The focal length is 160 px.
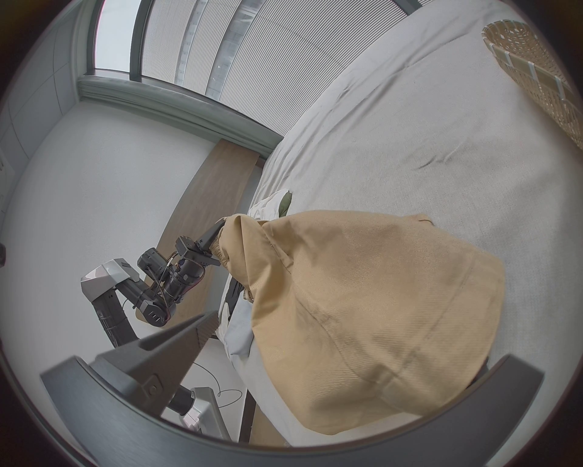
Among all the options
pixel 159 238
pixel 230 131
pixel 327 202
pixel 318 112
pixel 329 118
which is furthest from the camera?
pixel 230 131

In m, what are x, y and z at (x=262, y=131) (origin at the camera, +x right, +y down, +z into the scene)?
(-0.229, -0.837, 1.144)

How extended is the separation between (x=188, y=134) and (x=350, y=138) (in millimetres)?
1502

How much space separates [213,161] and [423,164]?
4.400ft

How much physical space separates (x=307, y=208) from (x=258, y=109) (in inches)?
46.74

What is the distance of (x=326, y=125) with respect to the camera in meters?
0.473

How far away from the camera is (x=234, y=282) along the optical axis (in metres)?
0.586

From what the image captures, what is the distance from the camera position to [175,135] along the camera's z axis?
1.065 metres

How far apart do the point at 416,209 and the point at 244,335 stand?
0.475m

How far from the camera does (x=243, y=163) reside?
1.245m

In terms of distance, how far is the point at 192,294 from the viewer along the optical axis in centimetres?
81.9

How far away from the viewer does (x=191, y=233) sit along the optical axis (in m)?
0.912

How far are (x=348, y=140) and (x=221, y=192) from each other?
99.6cm

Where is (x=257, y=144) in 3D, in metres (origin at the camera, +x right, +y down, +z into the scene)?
(-0.294, -0.773, 1.246)

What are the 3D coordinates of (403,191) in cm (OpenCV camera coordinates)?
(14.8, -5.5, 17.8)

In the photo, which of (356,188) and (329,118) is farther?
(329,118)

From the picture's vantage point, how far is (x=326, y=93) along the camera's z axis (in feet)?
2.191

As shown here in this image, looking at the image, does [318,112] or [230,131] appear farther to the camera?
[230,131]

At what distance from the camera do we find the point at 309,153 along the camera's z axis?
1.678 feet

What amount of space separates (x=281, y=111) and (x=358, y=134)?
3.531ft

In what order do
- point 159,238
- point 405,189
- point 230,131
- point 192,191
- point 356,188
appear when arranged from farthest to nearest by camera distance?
1. point 230,131
2. point 192,191
3. point 159,238
4. point 356,188
5. point 405,189

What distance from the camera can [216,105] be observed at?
96.4cm
